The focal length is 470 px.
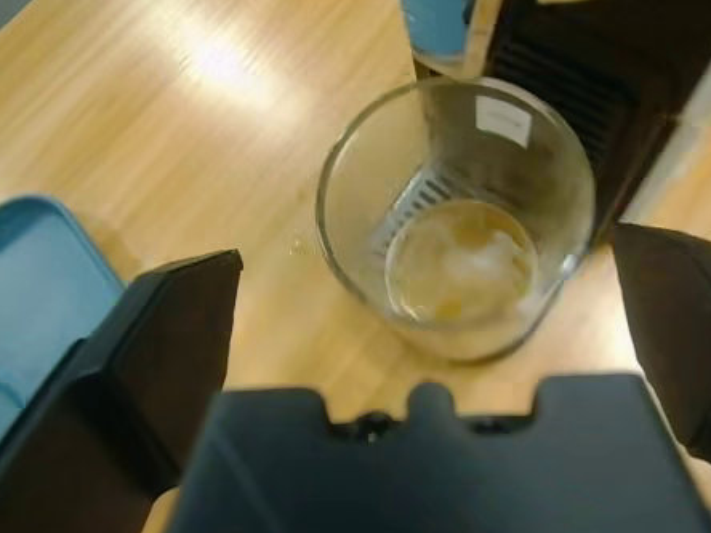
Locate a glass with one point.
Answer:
(455,215)

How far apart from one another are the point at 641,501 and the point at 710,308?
49mm

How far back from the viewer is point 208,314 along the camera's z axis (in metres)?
0.109

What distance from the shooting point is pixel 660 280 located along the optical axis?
90 mm

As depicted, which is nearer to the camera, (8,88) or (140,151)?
(140,151)

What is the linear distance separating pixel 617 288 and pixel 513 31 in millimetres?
134

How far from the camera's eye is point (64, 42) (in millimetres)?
343

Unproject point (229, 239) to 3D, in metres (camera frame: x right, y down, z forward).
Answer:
(-0.065, -0.014, 0.262)

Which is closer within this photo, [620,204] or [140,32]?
[620,204]

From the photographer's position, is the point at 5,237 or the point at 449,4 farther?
the point at 5,237

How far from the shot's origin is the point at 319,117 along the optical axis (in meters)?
0.276

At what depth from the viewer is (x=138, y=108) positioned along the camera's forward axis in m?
0.309

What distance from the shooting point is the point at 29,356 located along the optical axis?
26.4cm

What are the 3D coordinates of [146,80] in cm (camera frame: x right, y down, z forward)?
(-12.6, -11.3, 31.5)

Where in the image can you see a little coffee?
[463,263]

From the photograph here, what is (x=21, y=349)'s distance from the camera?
0.873ft

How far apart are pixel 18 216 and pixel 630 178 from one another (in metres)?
0.311

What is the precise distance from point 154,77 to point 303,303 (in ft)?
0.591

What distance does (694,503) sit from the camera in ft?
0.133
